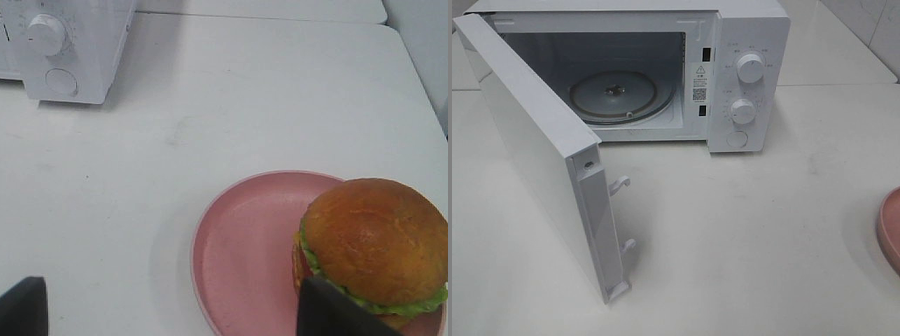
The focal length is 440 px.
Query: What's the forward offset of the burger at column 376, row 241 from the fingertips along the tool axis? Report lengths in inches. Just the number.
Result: 5.9
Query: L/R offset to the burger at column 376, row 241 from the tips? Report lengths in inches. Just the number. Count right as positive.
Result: 5.2
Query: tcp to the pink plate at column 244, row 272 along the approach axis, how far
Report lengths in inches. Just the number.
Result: 9.2
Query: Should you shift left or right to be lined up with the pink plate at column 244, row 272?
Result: right
